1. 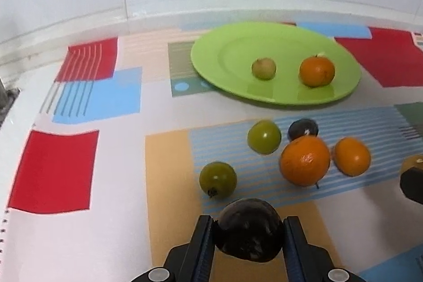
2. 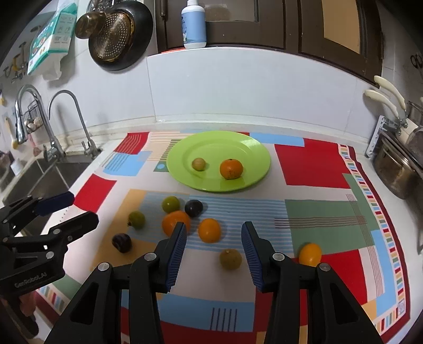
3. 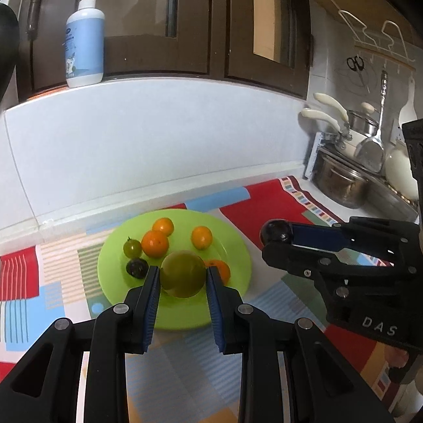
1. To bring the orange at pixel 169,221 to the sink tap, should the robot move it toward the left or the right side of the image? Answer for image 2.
left
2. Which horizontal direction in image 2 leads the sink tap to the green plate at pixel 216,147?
right
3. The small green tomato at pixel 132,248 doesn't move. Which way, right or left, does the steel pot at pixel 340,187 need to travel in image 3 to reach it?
left
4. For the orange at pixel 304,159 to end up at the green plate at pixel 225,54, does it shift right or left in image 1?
left
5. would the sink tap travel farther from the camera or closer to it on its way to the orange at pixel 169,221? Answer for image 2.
closer
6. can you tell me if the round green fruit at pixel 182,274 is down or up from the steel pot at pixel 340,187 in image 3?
down
